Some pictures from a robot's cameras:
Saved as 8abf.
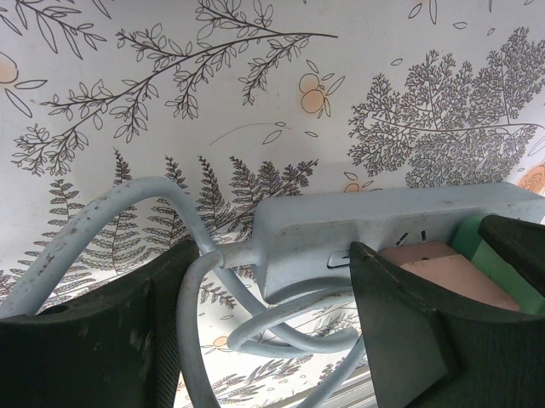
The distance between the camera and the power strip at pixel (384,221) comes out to 0.146 m.
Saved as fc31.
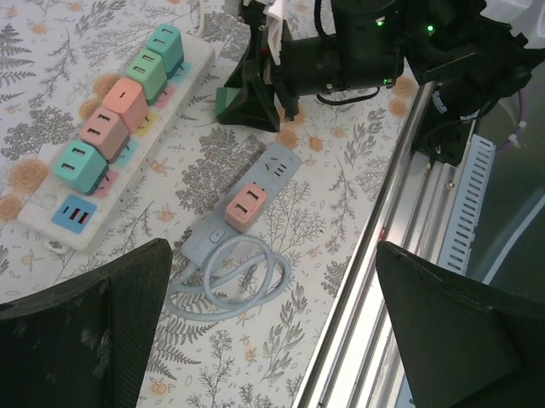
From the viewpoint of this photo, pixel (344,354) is 0.367 m away.
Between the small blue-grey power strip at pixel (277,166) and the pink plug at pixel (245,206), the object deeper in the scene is the small blue-grey power strip.
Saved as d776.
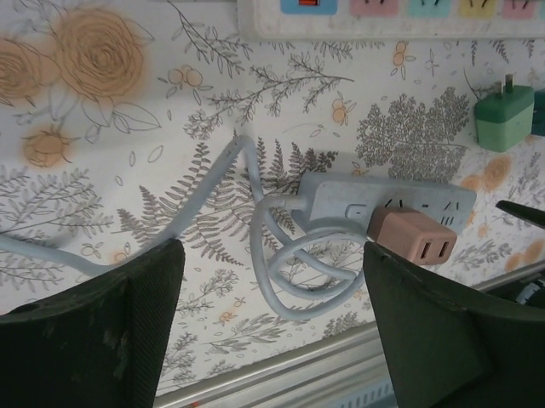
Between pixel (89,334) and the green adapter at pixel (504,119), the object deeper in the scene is the green adapter at pixel (504,119).
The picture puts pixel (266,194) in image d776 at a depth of 0.241 m.
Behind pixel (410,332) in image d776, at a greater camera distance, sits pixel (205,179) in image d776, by 0.123 m.
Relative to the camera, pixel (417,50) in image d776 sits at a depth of 0.247 m.
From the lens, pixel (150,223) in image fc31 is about 0.382 m away.
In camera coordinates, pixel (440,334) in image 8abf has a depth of 0.064 m.
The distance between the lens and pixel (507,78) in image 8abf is 0.168 m.
